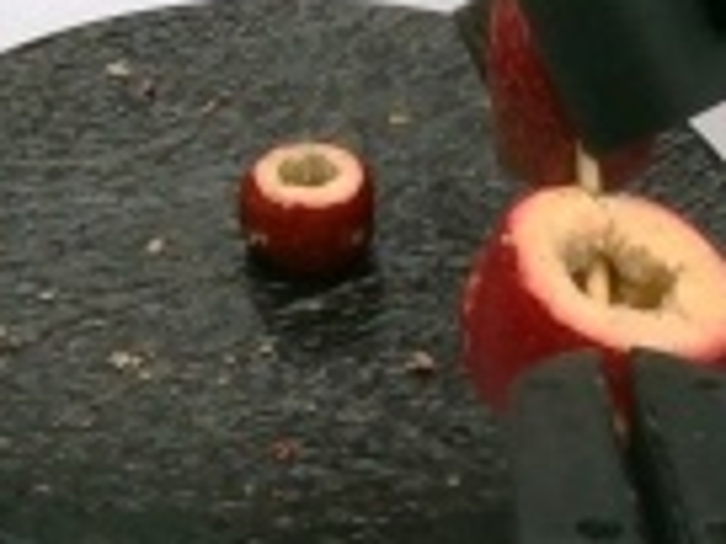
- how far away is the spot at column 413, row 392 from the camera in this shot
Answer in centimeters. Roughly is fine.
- It's about 24 centimeters away.
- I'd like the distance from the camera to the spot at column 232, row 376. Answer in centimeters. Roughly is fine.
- It's about 24 centimeters away.
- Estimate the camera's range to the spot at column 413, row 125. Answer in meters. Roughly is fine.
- 0.31 meters.
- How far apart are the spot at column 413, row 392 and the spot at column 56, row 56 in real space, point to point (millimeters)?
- About 147 millimeters.
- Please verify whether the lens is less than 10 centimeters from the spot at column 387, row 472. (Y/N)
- N
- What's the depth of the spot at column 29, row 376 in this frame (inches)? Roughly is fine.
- Maybe 9 inches.
